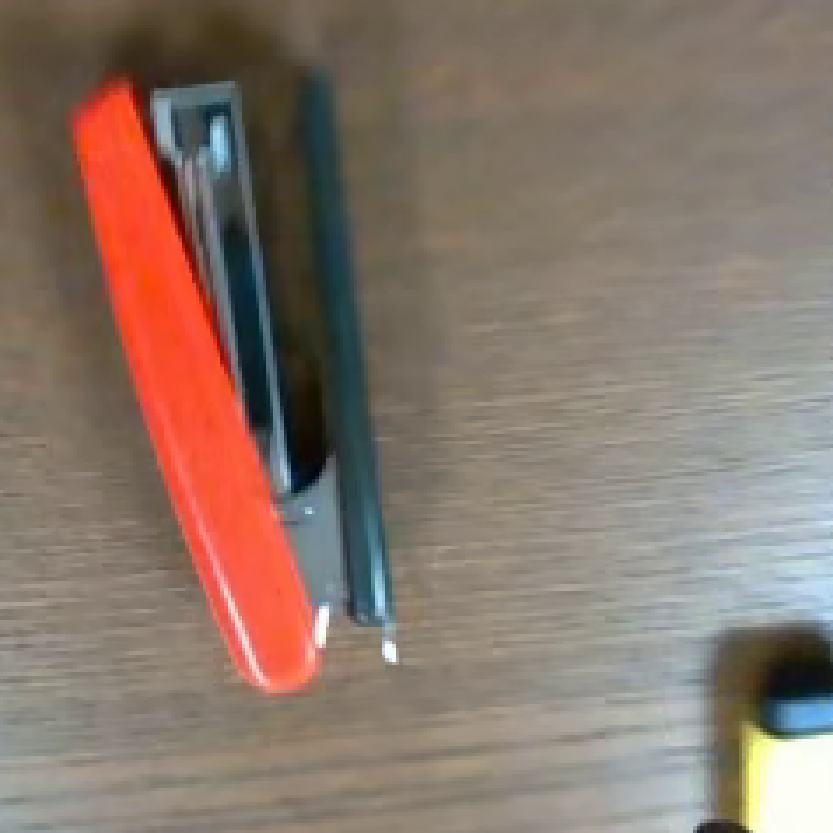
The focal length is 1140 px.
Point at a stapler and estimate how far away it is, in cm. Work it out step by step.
Pixel: (250, 386)
Edge pixels: (200, 85), (272, 690)
Size in pixels = √((272 − 200)² + (690 − 85)²) = 609 px
Actual size ≈ 10.1 cm
Depth = focal length × actual size / size in pixels = 1140 × 10.1 / 609 = 18.9 cm
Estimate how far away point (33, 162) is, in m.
0.19
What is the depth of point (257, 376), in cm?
18.5
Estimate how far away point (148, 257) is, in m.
0.18
